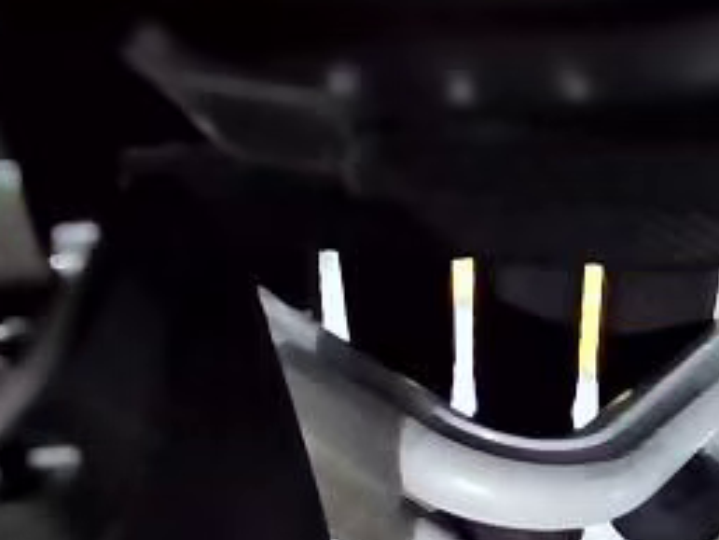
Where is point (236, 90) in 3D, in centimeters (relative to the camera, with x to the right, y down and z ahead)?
(-0.6, -1.0, 5.1)

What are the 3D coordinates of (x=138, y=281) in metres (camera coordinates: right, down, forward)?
(-0.013, 0.001, 0.055)

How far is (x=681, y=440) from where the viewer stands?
85 millimetres

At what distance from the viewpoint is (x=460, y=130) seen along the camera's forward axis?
51 millimetres

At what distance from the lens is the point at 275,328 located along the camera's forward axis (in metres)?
0.084

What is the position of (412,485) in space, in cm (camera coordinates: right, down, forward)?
(0.5, 2.1, 8.2)

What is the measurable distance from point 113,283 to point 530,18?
0.091 feet

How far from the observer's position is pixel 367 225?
0.212 ft

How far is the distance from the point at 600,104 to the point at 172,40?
0.023 metres

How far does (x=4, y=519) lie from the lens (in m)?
0.048

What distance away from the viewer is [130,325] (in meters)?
0.054

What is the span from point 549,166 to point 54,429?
0.032 metres

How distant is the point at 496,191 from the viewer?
0.057m

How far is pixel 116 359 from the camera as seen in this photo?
53 mm

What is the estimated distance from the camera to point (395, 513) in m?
0.085

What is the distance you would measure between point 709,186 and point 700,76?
0.40 inches

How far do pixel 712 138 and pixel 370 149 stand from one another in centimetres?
2.1

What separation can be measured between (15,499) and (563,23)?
0.126 ft
